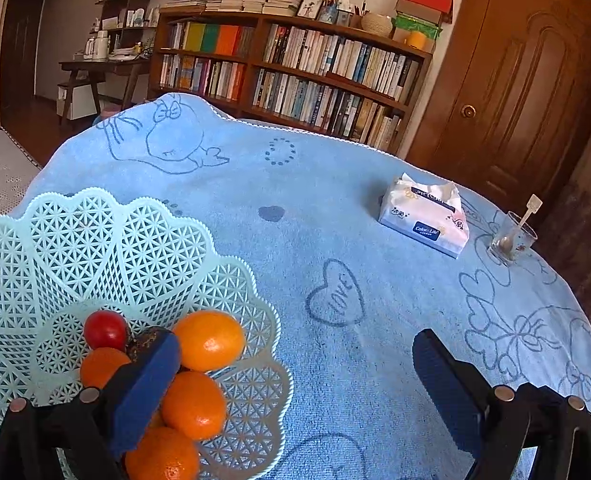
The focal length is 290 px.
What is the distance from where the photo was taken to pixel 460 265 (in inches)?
13.95

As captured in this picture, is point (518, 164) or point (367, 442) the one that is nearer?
point (367, 442)

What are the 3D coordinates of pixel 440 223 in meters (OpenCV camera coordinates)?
(0.190, -0.023, 0.352)

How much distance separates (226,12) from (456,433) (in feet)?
5.663

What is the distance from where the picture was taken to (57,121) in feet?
7.071

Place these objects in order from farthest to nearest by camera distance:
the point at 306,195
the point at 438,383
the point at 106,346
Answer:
the point at 306,195 > the point at 106,346 > the point at 438,383

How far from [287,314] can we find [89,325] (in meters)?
0.151

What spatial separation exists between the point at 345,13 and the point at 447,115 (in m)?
0.682

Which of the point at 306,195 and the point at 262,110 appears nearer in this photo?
the point at 306,195

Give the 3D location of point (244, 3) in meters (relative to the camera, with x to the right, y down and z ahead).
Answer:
(-0.257, -1.208, 1.117)

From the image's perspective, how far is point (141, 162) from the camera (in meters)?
0.292

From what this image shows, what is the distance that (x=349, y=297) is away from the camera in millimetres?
264

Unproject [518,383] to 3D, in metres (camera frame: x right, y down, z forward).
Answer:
(0.243, 0.152, 0.221)

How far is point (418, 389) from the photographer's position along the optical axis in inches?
7.94

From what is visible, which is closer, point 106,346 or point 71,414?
point 71,414

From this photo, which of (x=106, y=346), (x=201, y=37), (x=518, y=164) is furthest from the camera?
(x=201, y=37)

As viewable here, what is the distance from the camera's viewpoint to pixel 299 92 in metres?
1.315

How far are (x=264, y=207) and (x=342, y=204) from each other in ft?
0.379

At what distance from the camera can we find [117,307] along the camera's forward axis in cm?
17.4

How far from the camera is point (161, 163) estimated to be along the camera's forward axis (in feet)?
1.040

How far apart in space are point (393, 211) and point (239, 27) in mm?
1519

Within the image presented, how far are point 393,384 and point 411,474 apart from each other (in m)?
0.077

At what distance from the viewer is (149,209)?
7.31 inches
